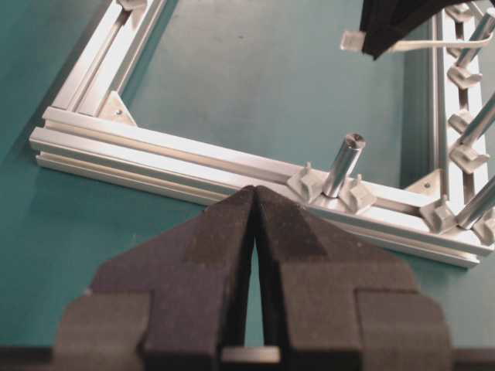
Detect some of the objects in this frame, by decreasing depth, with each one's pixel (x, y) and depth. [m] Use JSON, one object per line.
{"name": "silver metal rod", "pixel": [486, 26], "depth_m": 0.370}
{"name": "silver aluminum frame", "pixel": [74, 137], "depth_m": 0.322}
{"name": "silver metal rod", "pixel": [482, 193], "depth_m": 0.293}
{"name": "silver metal rod", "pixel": [347, 157], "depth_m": 0.285}

